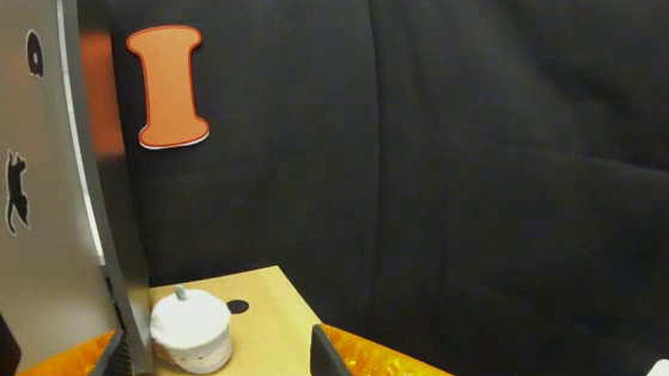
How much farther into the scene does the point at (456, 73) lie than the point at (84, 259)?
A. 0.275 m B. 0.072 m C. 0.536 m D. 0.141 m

C. 0.536 m

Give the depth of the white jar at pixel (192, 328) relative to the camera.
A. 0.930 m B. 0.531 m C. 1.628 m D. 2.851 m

B. 0.531 m

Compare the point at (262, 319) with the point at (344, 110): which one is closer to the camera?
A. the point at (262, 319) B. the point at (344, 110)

A. the point at (262, 319)

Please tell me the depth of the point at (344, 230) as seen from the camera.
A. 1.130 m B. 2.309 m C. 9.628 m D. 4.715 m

A. 1.130 m

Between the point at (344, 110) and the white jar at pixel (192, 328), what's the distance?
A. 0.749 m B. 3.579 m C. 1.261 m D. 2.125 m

A. 0.749 m

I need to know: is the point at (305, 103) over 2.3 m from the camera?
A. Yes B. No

B. No

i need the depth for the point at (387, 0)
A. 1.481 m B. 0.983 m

B. 0.983 m

